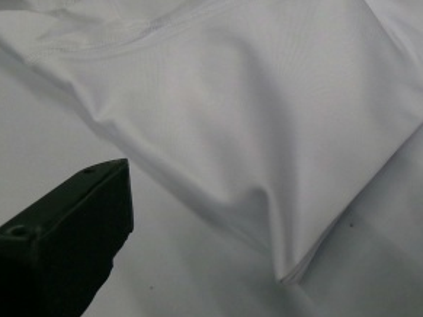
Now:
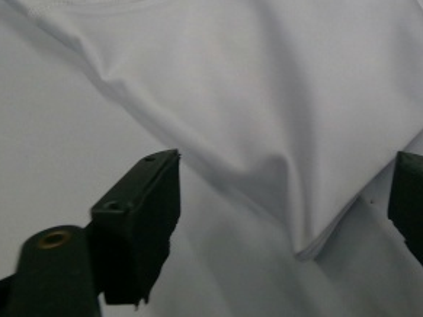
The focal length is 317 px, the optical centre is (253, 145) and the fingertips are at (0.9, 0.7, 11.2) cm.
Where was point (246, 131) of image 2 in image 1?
[229, 164]
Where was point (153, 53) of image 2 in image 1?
[141, 92]
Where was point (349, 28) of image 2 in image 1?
[323, 59]
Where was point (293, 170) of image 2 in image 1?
[273, 201]
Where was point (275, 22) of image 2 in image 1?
[254, 57]
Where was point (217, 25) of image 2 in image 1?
[200, 63]
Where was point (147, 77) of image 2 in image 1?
[136, 116]
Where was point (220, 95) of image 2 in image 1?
[204, 130]
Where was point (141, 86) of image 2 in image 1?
[131, 125]
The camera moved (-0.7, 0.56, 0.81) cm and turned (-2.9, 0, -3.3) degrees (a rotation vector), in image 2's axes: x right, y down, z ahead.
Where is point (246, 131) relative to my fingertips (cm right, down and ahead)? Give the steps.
Match in image 1: (229, 164)
Lens distortion: small
With the camera's turn undone = (229, 164) rotated by (2.9, 0, 3.3) degrees = (228, 147)
Disparity in x = 228 - 246 = -18 px
Pixels from centre = 228 - 253 = -25 px
Depth = (focal length * move right - pixels from centre * move ahead) / disparity = (317 * (-0.7) - (-25) * 0.81) / (-18) = (-221.9 - (-20.25)) / (-18) = -201.65 / (-18) = 11.2 cm
Right of the camera = (x - centre x) * depth / focal length = (246 - 253) * 11.2 / 317 = -0.2 cm
Down from the camera = (y - centre y) * depth / focal length = (131 - 145) * 11.2 / 317 = -0.5 cm
Offset = (right, down, depth) - fingertips = (-0.2, -0.5, 11.2) - (0.9, 0.7, 11.2) = (-1.1, -1.2, 0.0) cm
Between the fingers? maybe
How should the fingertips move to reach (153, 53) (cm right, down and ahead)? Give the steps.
Match in image 1: (141, 92)
Lens distortion: small
With the camera's turn undone = (141, 92) rotated by (2.9, 0, 3.3) degrees = (144, 69)
Disparity in y = 69 - 53 = 16 px
Pixels from centre = 69 - 145 = -76 px
Depth = (focal length * move down - pixels from centre * move ahead) / disparity = (317 * 0.56 - (-76) * 0.81) / 16 = (177.52 - (-61.56)) / 16 = 239.08 / 16 = 14.9 cm
Right of the camera = (x - centre x) * depth / focal length = (153 - 253) * 14.9 / 317 = -4.7 cm
Down from the camera = (y - centre y) * depth / focal length = (53 - 145) * 14.9 / 317 = -4.3 cm
Offset = (right, down, depth) - fingertips = (-4.7, -4.3, 14.9) - (0.9, 0.7, 11.2) = (-5.6, -5.0, 3.7) cm
Between the fingers? no
